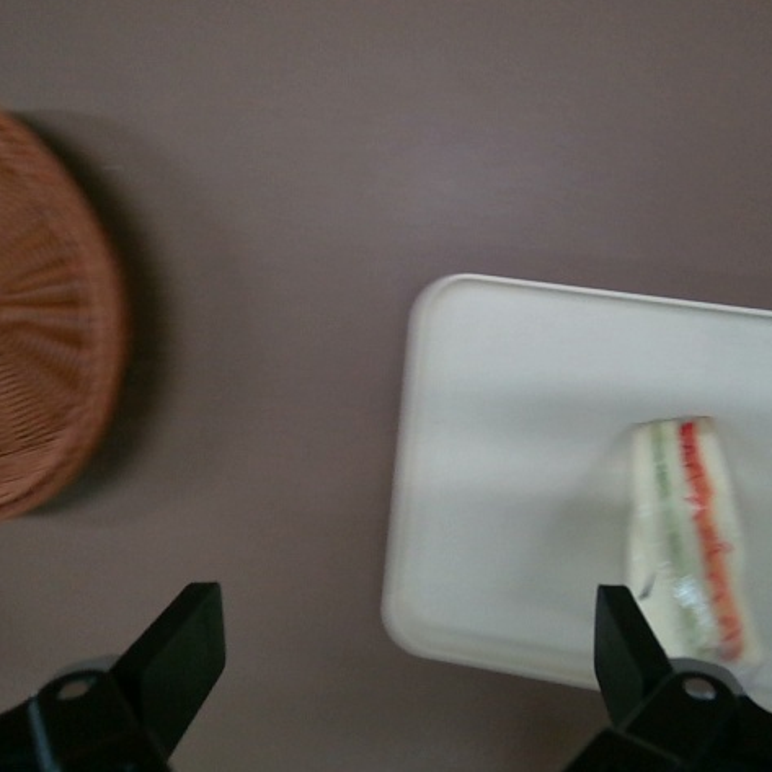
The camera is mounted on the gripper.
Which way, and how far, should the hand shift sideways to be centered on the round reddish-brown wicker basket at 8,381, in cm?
For the round reddish-brown wicker basket at 8,381: 31 centimetres left.
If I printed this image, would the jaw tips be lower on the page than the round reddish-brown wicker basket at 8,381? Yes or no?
Yes.
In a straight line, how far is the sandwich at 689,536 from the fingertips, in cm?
I estimate 25 centimetres.
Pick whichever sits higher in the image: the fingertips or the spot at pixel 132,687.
The fingertips are higher in the image.
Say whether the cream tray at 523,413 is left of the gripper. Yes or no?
no
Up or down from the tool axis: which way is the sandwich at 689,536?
For pointing at the sandwich at 689,536, the required vertical shift in gripper coordinates is down.
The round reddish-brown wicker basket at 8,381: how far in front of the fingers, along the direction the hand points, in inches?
That'd be 12 inches.
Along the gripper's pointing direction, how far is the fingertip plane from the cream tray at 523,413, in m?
0.25 metres forward.
